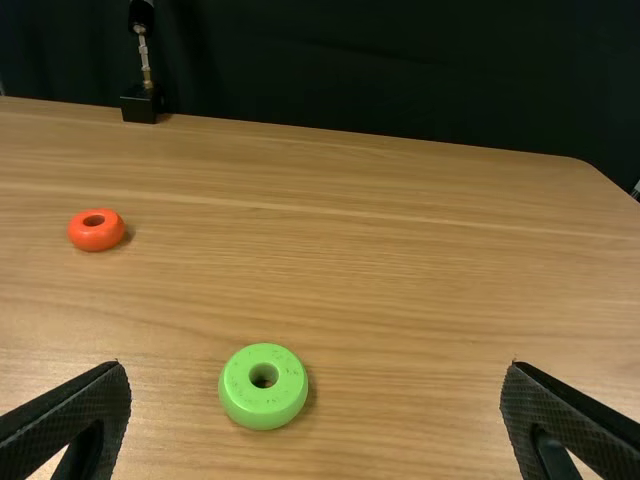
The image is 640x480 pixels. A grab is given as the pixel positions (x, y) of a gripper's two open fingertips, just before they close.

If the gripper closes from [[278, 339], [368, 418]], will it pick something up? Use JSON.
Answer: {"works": false, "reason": "slips"}

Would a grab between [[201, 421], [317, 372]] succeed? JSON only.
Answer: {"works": true}

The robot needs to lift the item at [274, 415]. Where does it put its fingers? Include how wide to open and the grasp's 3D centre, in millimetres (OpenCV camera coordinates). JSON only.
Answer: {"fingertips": [[201, 391], [323, 394]], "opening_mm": 74, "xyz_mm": [-31, 93, 237]}

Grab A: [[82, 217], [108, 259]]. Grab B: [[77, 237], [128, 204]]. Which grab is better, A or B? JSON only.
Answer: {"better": "A", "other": "finger_hits_object"}

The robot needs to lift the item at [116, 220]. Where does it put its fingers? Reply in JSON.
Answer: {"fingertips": [[55, 245], [138, 228]]}

